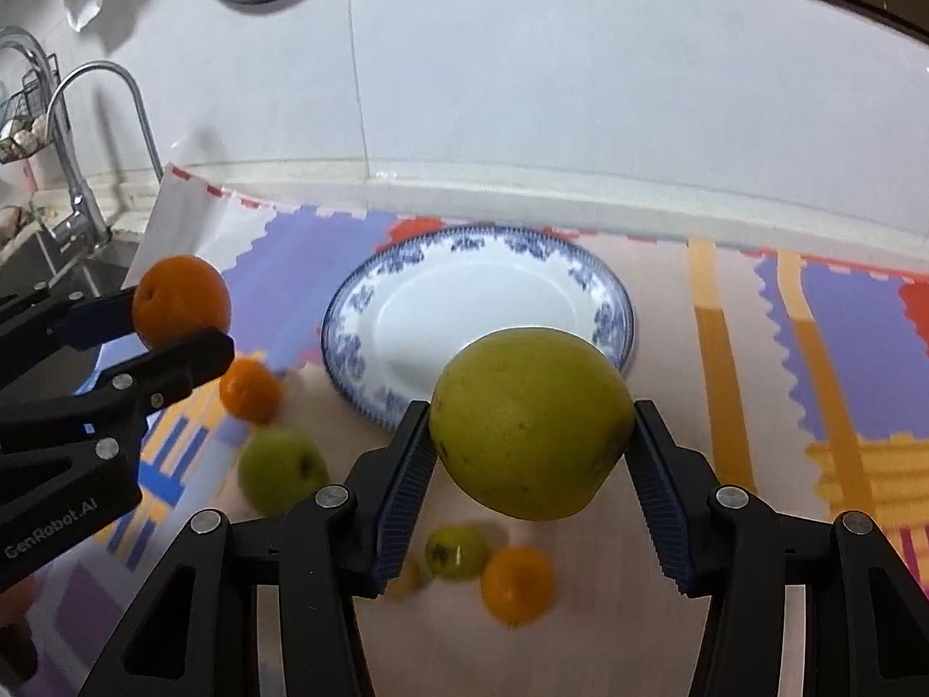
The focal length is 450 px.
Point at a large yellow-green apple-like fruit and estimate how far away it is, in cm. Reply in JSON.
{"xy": [530, 421], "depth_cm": 9.0}
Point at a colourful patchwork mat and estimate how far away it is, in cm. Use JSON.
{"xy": [854, 310], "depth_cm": 32.2}
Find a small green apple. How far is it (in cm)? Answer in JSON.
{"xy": [280, 470], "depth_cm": 17.4}
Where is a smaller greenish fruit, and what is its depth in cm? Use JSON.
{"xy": [455, 551], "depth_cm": 16.7}
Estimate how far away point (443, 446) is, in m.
0.098
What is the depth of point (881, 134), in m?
0.288
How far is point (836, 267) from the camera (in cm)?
35.2
